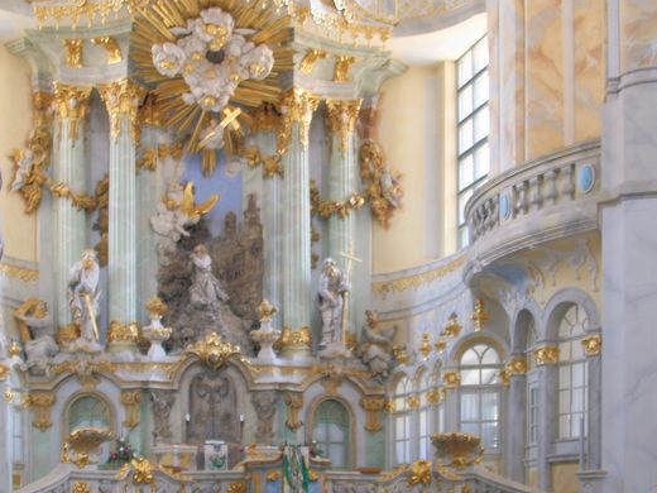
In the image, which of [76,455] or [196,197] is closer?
[76,455]

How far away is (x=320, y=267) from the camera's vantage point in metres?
29.2

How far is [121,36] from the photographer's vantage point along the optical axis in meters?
27.9

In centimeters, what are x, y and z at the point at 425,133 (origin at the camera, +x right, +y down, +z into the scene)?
(210, -246, 3021)

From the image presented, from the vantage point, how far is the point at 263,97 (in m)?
29.4

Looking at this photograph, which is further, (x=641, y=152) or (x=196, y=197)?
(x=196, y=197)

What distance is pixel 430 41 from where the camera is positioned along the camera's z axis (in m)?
29.4

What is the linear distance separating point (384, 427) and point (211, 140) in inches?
277

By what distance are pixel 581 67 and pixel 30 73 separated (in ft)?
40.3

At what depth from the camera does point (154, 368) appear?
27.1 meters

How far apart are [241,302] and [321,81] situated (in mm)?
5005

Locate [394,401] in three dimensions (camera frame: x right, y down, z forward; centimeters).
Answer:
(138, 321, 2858)

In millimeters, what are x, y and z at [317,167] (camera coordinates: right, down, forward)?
(-235, -1709, 29973)

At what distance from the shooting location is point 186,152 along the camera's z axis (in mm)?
29480

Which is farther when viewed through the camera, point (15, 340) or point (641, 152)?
point (15, 340)

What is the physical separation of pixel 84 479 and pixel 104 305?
10129 millimetres

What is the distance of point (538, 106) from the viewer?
75.3ft

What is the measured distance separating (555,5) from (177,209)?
9.55 meters

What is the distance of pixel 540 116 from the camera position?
75.1 ft

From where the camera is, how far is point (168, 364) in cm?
2727

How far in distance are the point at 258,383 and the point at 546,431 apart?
7623 millimetres
